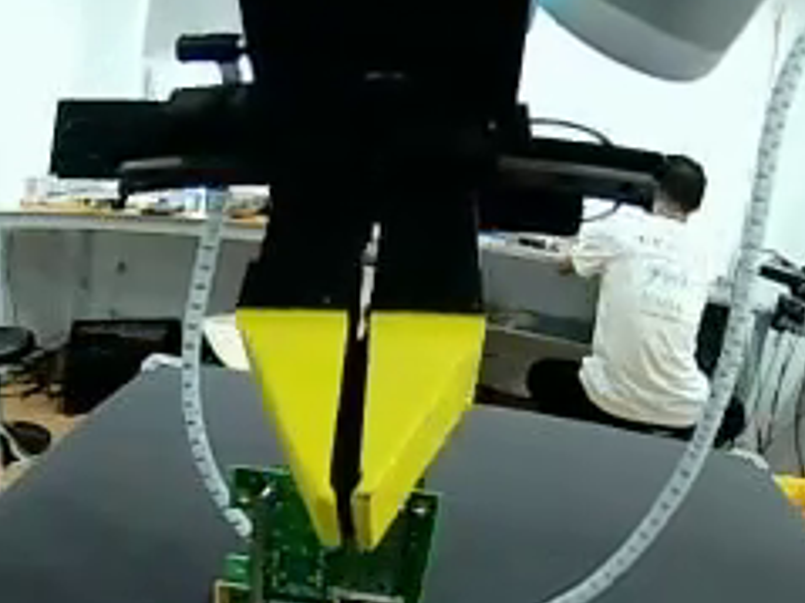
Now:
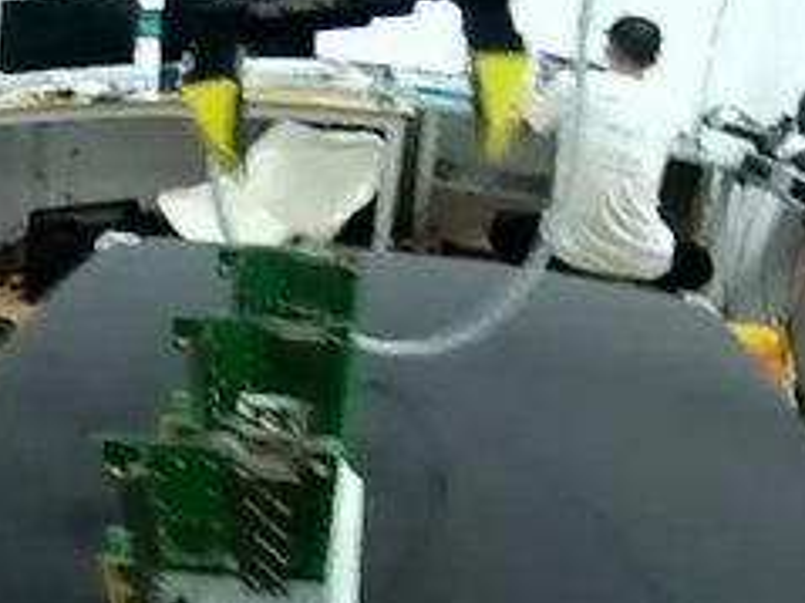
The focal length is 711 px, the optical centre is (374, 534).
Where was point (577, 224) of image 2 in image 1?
[617, 371]
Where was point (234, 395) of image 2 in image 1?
[303, 570]
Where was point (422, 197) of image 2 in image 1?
hidden
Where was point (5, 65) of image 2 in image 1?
[57, 168]
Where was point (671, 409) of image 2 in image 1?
[729, 572]
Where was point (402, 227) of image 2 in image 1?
hidden
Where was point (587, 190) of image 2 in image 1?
[628, 336]
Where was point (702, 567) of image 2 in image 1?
out of view
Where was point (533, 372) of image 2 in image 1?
[590, 532]
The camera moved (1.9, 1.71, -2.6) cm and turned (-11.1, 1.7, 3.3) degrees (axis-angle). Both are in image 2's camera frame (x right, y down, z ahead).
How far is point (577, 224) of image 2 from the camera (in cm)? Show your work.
Match in image 1: (617, 371)
Lens distortion: too large to triangulate
Depth ≈ 183.1 cm
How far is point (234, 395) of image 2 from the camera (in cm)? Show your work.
Match in image 1: (303, 570)
Lens distortion: small
With the camera's turn undone = (303, 570) rotated by (11.1, -1.7, -3.3) degrees = (279, 436)
Disparity in x = 279 - 234 = 45 px
Pixels from centre = 279 - 374 = -95 px
Depth = (focal length · move right - pixels from centre · move ahead) / disparity = (711 · 1.9 - (-95) · (-2.6)) / 45 = (1350.9 - 247) / 45 = 1103.9 / 45 = 24.5 cm
